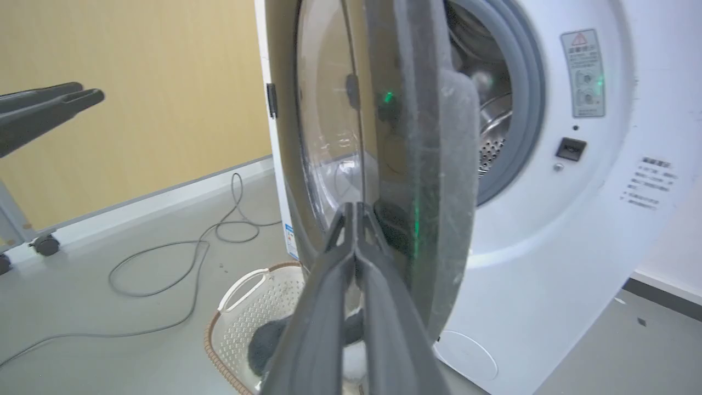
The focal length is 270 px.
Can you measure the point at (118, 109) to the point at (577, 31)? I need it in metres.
That's roughly 1.077 m.

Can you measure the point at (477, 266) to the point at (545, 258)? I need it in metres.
That's roughly 0.089 m.

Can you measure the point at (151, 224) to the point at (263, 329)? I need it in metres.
That's roughly 0.709 m.

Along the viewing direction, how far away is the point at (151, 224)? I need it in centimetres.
I'd say 94.0 cm.

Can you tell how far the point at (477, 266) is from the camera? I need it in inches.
About 15.3 in.

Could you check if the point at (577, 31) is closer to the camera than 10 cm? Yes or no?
no

